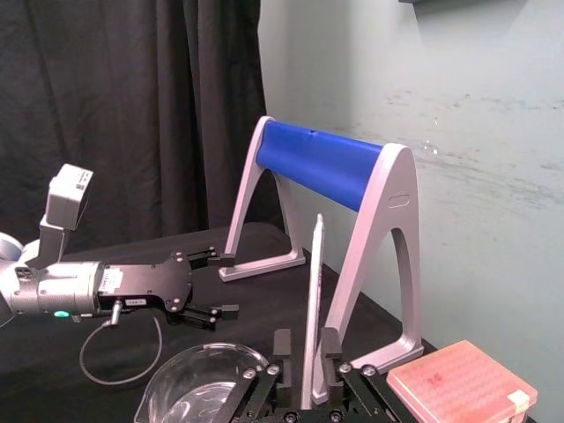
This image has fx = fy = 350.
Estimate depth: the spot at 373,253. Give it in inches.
approximately 13.2 inches

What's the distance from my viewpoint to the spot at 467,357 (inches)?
approximately 14.4 inches

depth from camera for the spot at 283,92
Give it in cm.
approximately 123.3 centimetres

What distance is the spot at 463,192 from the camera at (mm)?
approximately 668 millimetres

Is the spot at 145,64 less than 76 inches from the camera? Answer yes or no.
yes

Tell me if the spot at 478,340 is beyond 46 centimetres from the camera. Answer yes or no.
yes

